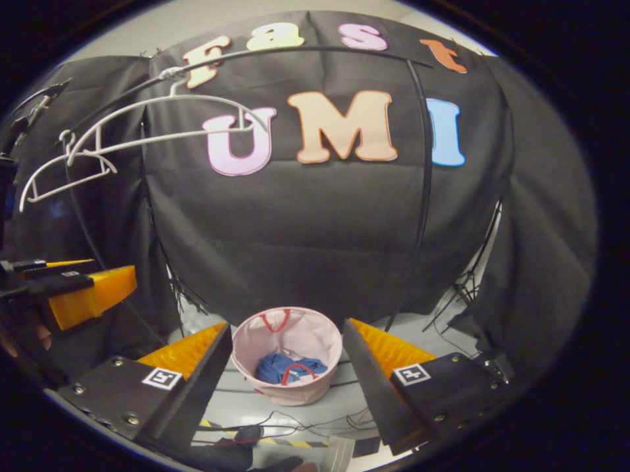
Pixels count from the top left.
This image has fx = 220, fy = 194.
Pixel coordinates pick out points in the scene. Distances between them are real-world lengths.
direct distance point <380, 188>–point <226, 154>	631 mm.
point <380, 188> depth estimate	736 mm.
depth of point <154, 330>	908 mm.
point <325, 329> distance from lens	757 mm.
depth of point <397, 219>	762 mm.
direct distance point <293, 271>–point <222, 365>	810 mm.
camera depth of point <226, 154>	750 mm.
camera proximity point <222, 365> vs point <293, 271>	Point <222, 365>.
